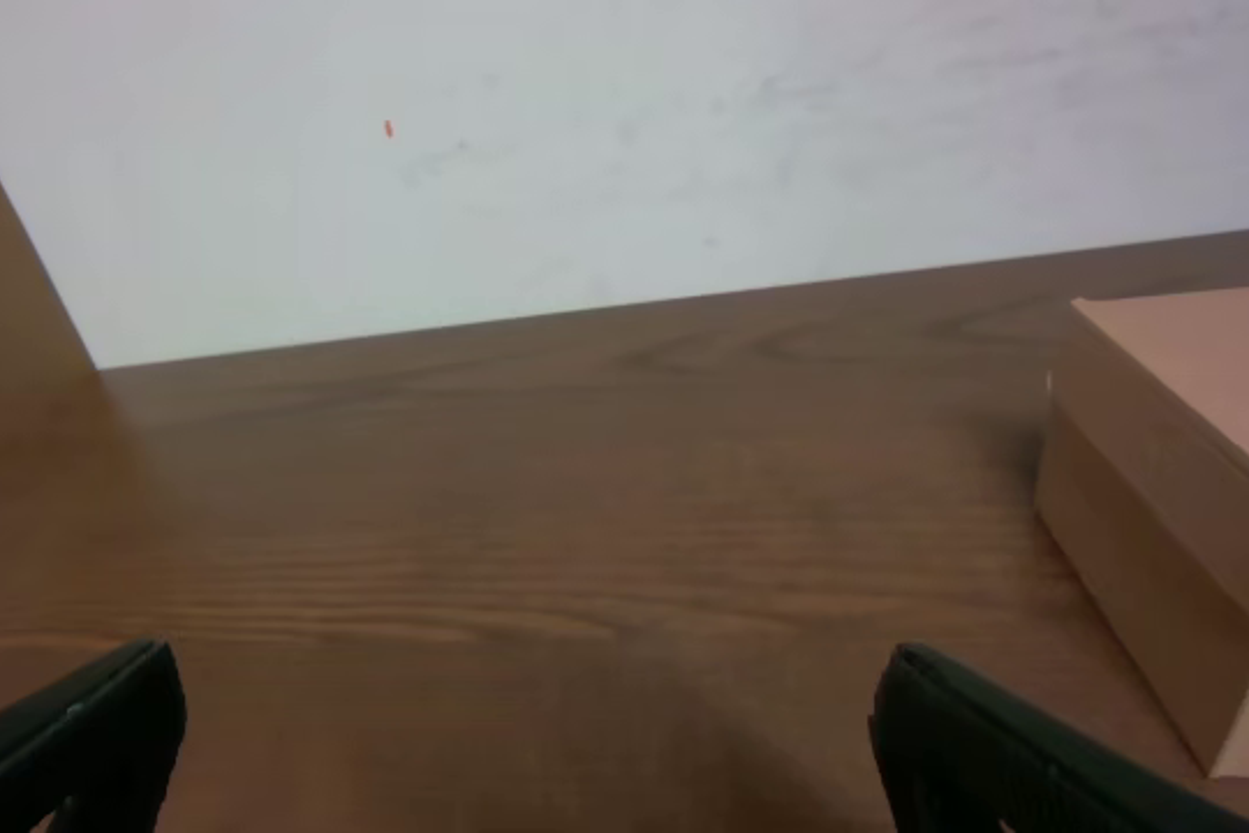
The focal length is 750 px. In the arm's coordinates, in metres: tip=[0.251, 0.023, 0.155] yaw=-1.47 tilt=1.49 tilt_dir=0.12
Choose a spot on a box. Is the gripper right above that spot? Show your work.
Box: at (1146, 494)
Going straight down, the gripper lands: below the image
Error right in the image: about 0.188 m
Error up in the image: about 0.133 m
Image right, in the arm's axes = (cos(yaw), sin(yaw)) = (cos(-1.47), sin(-1.47)) = (0.101, -0.995)
Image up, in the arm's axes = (-sin(yaw), cos(yaw)) = (0.995, 0.101)
Move = error right * image right + error up * image up = 0.188 * (0.101, -0.995) + 0.133 * (0.995, 0.101) = (0.151, -0.174) m
Goal = tip + move = (0.251, 0.023) + (0.151, -0.174) = (0.402, -0.151) m
Distance to move = sqrt(0.151^2 + (-0.174)^2) = 0.230 m
Lined up (within 0.02 m)? 0.230 >= 0.02, so no
